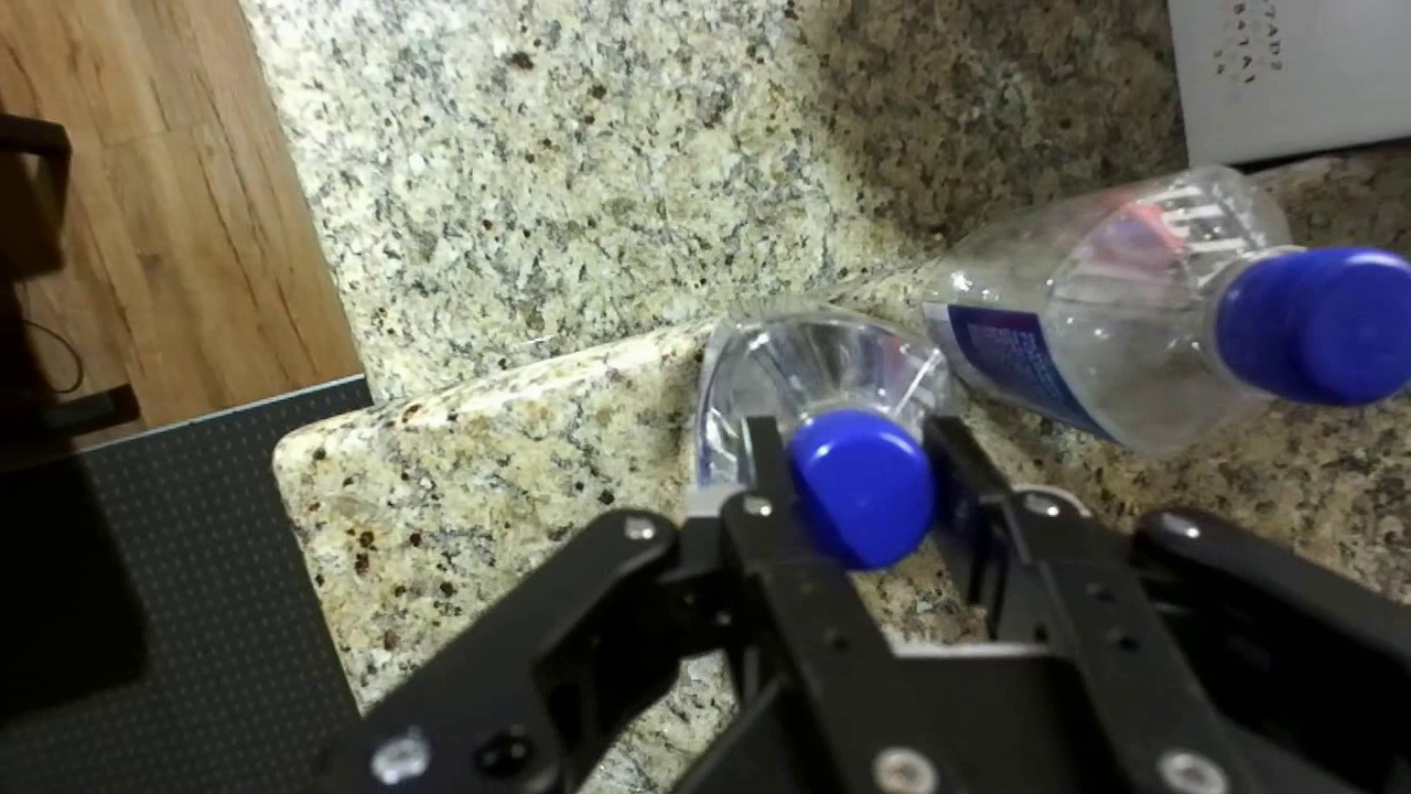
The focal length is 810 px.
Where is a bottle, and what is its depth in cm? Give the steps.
Location: (1133, 310)
Edges: (1140, 183), (1202, 435)
Span in pixels = √((1202 − 1140)² + (435 − 183)²) = 260 px
True span ≈ 6.2 cm
Depth = focal length × true span ÷ span in pixels = 810 × 6.2 ÷ 260 = 19.3 cm
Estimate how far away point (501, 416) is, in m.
0.326
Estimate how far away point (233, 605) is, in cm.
125.6
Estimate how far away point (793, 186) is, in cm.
42.5
